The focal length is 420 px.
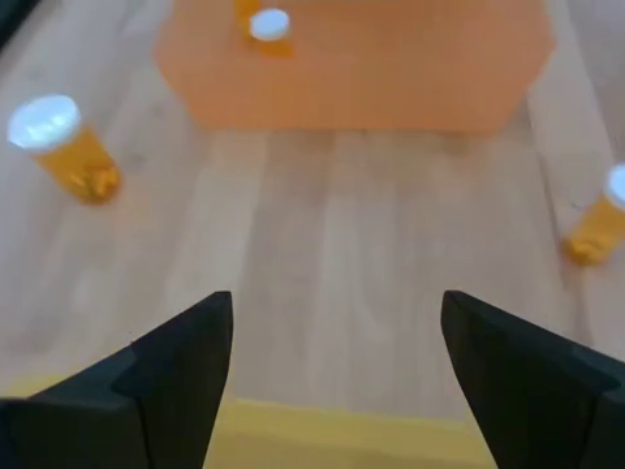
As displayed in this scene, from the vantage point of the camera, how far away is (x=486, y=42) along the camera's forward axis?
1.141ft

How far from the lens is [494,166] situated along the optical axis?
286 millimetres

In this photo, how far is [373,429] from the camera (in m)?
0.209

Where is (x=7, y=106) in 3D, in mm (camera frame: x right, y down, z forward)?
(-274, -115, 369)

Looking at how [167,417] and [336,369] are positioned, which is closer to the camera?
[167,417]

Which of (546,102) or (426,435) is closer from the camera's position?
(426,435)

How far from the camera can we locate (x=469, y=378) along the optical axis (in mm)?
93

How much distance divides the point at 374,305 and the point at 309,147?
5.08 inches

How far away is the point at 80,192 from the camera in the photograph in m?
0.291

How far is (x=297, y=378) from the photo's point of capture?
8.88 inches

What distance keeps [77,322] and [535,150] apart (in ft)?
1.044

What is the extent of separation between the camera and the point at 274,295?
25.2 cm

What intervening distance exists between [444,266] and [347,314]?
6.5cm

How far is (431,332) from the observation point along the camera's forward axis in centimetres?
23.2

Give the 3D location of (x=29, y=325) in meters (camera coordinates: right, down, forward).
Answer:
(-0.177, 0.057, 0.256)

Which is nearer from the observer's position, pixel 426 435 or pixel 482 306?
pixel 482 306

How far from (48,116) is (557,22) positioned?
39.4 cm

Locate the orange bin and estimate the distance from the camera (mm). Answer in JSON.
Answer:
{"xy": [356, 65], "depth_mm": 260}
